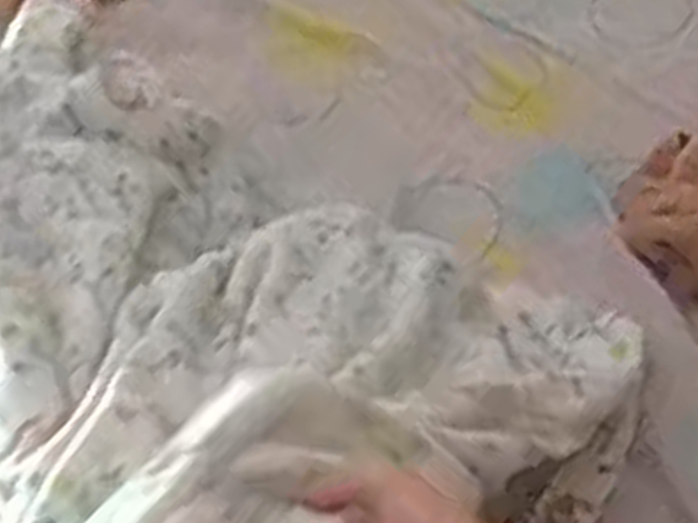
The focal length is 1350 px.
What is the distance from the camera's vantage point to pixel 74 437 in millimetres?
951

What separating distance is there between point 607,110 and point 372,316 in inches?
18.92

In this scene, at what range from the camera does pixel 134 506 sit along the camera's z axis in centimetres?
70.3

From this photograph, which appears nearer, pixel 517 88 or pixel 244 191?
pixel 244 191

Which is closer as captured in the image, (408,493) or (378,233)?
(408,493)

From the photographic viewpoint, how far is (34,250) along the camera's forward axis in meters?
1.165

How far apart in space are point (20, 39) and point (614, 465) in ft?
2.409

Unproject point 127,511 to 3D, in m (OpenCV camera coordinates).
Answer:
(-0.108, 0.125, 0.701)

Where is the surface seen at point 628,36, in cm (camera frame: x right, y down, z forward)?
(31.4, -25.4, 148.5)

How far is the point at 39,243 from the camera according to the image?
1.172 meters

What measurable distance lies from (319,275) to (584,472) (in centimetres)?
27.6

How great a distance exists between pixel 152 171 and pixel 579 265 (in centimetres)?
40.8

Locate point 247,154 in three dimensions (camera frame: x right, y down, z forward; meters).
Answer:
(-0.099, -0.109, 1.392)

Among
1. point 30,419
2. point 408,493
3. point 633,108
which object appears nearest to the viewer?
point 408,493

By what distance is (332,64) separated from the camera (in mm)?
1469

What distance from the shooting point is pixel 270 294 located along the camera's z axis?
43.60 inches

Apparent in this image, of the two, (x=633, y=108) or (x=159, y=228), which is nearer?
(x=159, y=228)

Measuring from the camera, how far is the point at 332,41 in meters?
1.496

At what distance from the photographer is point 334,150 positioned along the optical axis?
1365 millimetres

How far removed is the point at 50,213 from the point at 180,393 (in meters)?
0.282

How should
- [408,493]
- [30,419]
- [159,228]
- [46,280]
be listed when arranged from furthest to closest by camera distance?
[159,228] → [46,280] → [30,419] → [408,493]

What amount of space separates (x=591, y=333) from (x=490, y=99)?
0.319 m

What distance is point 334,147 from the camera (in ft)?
4.498
